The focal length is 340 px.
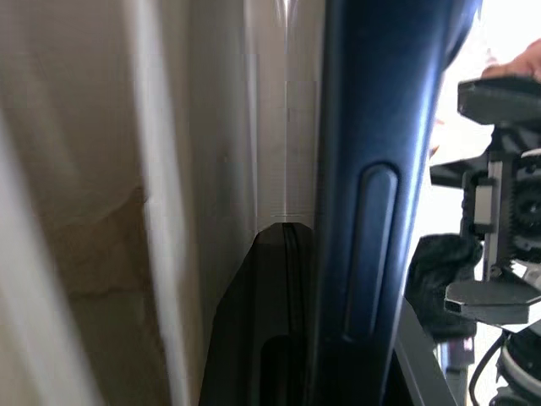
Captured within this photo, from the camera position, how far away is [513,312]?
0.469 feet

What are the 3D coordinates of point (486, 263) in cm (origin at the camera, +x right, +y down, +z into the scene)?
(10.6, 2.9, 16.2)

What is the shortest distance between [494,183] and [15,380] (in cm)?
20.3

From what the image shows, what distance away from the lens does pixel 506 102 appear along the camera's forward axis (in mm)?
138

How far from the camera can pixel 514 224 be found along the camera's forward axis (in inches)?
6.33

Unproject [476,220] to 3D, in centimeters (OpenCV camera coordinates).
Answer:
(10.4, 0.8, 16.7)

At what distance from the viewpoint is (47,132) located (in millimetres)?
92

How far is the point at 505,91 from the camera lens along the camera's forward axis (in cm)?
13.5

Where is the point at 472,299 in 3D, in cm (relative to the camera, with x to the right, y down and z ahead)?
(8.8, 4.1, 14.3)

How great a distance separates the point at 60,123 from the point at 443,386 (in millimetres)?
114

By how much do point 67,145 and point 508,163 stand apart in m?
0.19

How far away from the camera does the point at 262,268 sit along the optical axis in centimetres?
6.6

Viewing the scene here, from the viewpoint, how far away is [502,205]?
0.16m

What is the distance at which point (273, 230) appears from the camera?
0.254 feet

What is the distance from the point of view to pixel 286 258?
0.07m

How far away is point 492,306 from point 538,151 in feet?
0.26
